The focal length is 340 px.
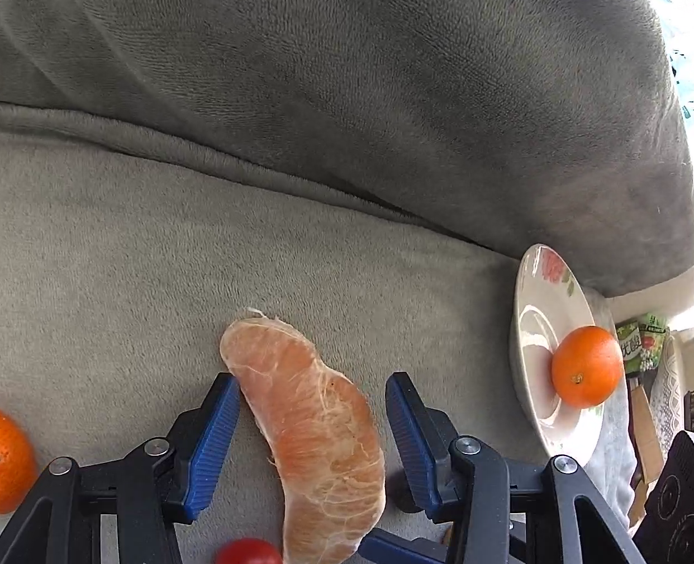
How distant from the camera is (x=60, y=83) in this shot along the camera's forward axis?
8.7 cm

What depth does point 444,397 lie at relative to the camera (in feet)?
0.58

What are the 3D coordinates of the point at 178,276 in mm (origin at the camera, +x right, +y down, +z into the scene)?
(-66, -2, 124)

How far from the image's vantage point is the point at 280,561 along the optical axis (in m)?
0.09

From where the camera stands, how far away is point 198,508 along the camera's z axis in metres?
0.06

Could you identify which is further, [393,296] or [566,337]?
[566,337]

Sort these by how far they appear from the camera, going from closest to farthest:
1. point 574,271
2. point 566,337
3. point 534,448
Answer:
point 534,448
point 566,337
point 574,271

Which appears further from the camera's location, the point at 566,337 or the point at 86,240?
the point at 566,337

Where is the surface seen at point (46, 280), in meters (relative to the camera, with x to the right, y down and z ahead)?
(-0.112, -0.001, 0.092)

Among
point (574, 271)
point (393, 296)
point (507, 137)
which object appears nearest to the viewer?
point (507, 137)

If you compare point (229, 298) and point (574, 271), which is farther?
point (574, 271)

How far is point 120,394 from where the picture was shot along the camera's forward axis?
0.10 meters

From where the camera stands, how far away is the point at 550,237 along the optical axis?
0.24 meters

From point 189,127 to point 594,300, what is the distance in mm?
482

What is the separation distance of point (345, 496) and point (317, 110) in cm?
14.2

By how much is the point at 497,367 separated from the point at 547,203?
0.11m

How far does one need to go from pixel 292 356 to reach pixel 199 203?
3.13 inches

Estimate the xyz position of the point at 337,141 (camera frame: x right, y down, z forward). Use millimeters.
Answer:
(-3, -60, 138)

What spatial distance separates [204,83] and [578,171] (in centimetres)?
18.2

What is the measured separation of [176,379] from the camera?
11.0 cm

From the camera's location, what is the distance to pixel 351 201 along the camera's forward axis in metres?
0.19

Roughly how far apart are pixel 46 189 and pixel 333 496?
17.0 centimetres

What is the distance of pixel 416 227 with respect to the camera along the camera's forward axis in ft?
0.70
